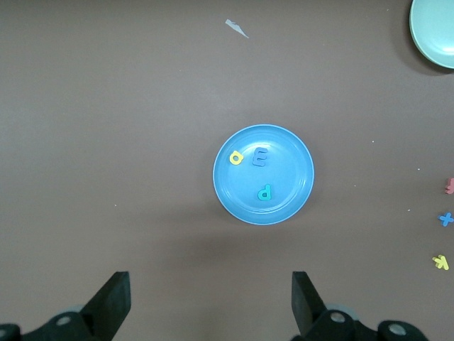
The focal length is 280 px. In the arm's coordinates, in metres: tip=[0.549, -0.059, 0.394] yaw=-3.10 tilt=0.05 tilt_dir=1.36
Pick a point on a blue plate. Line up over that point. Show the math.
Blue plate: pixel (264, 165)
Going straight down, the gripper lands at: (226, 179)
Gap right in the image ≈ 0.076 m
Gap up in the image ≈ 0.026 m
Image right, in the arm's axes = (cos(yaw), sin(yaw)) = (cos(-3.10), sin(-3.10)) = (-0.999, -0.042)
Image up, in the arm's axes = (-sin(yaw), cos(yaw)) = (0.042, -0.999)
Move = gap right * image right + gap up * image up = 0.076 * (-0.999, -0.042) + 0.026 * (0.042, -0.999) = (-0.075, -0.029) m
New position = tip + move = (0.549, -0.059) + (-0.075, -0.029) = (0.474, -0.088) m
Distance to move = sqrt((-0.075)^2 + (-0.029)^2) = 0.080 m
Lined up to begin with (within 0.02 m)? 0.080 >= 0.02, so no
